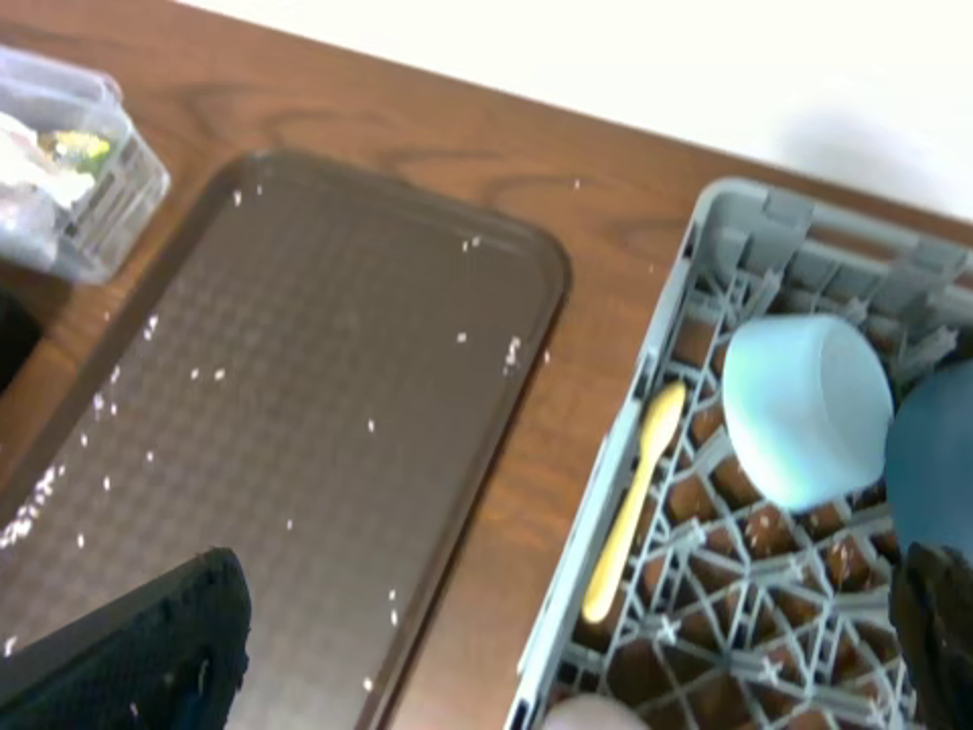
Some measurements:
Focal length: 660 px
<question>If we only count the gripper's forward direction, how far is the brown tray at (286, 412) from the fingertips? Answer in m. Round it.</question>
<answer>0.34</answer>
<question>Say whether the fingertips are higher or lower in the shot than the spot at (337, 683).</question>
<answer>higher</answer>
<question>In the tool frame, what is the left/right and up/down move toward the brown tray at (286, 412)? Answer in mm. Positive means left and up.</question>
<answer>(+193, -155)</answer>
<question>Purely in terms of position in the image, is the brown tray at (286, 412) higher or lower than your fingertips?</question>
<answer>higher</answer>
